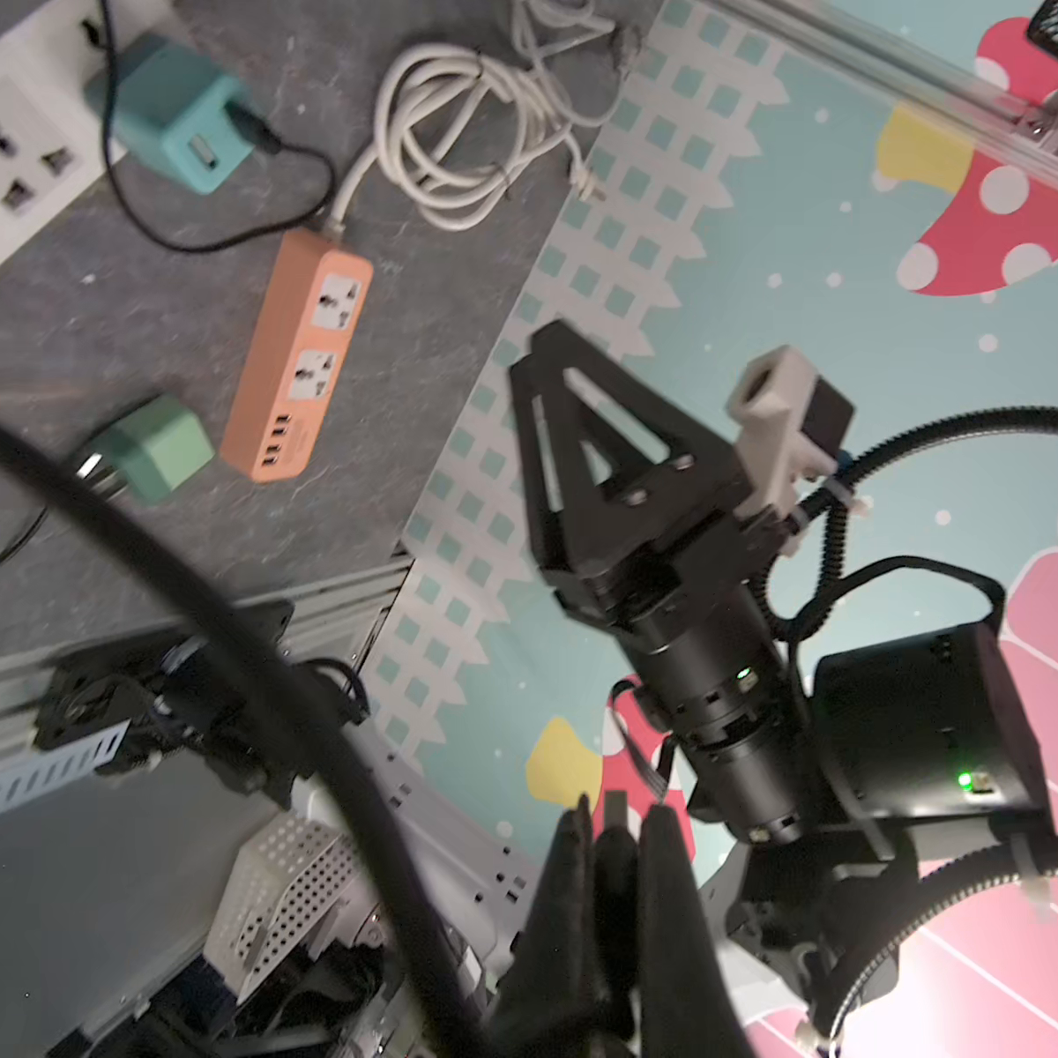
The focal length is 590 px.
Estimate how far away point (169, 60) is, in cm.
22.8
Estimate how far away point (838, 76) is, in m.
0.657
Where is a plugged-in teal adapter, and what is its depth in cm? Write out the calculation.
Position in the image: (174, 126)
Endpoints: (152, 168), (208, 59)
Apparent size = √((208 − 152)² + (168 − 59)²) = 123 px
Physical size ≈ 4.5 cm
Depth = focal length × physical size ÷ apparent size = 590 × 4.5 ÷ 123 = 21.6 cm
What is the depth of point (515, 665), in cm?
75.1
